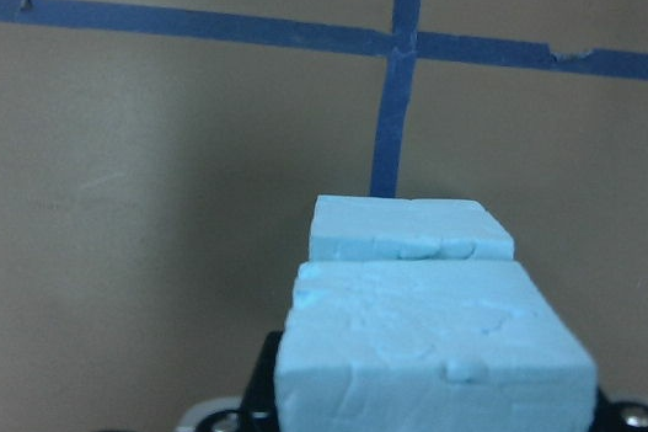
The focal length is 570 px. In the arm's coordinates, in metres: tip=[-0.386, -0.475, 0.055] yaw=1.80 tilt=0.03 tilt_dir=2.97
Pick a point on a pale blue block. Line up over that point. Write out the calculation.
Pale blue block: at (430, 364)
Spot straight below the gripper: (397, 286)
Offset right in the picture ≈ 0.001 m
Offset up in the picture ≈ 0.020 m, after correcting for the viewing angle (in raw pixels, the point is below the landing spot)
Picture right, in the arm's axes = (cos(yaw), sin(yaw)) = (cos(1.80), sin(1.80)) = (-0.227, 0.974)
Picture up, in the arm's axes = (-sin(yaw), cos(yaw)) = (-0.974, -0.227)
Move = offset right · picture right + offset up · picture up = 0.001 · (-0.227, 0.974) + 0.020 · (-0.974, -0.227) = (-0.020, -0.004) m
New position = tip + move = (-0.386, -0.475) + (-0.020, -0.004) = (-0.406, -0.479) m
Distance to move = √((-0.020)² + (-0.004)²) = 0.02040 m
Lined up before the move (within 0.02 m)? 0.02040 ≥ 0.02, so no
